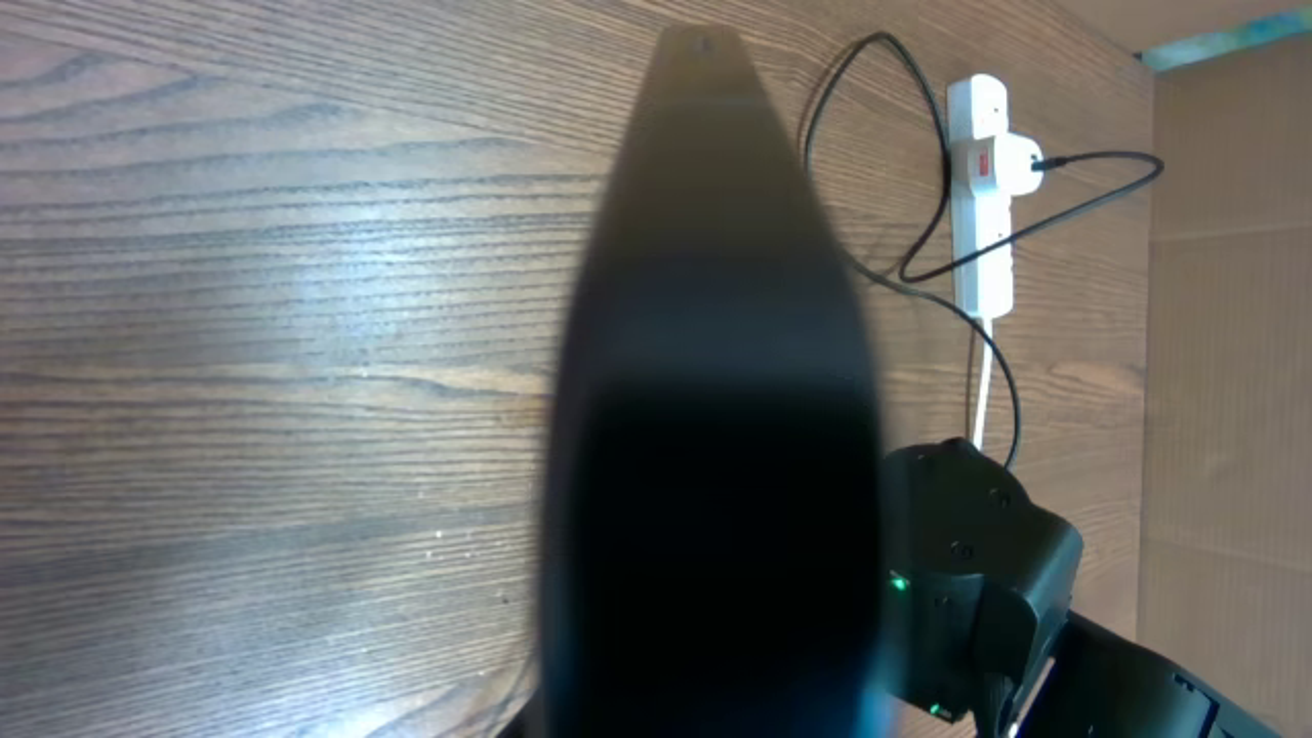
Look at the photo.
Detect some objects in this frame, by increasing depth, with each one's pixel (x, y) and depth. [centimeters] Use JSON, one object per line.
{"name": "white plug adapter", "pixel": [993, 165], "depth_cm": 53.3}
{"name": "brown cardboard box", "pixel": [1226, 575], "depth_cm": 79.2}

